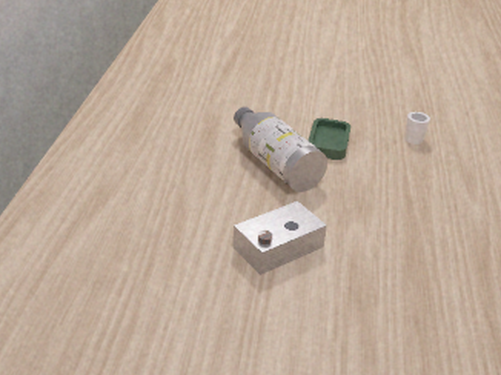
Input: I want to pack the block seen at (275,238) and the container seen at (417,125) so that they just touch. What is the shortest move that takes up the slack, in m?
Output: About 0.275 meters.
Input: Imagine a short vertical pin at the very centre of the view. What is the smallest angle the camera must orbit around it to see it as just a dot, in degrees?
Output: About 55°.
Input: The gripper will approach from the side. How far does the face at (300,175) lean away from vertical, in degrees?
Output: About 0°.
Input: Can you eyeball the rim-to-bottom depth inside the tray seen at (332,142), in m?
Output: About 0.010 meters.
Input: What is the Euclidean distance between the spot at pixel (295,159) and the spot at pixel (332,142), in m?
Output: About 0.149 meters.
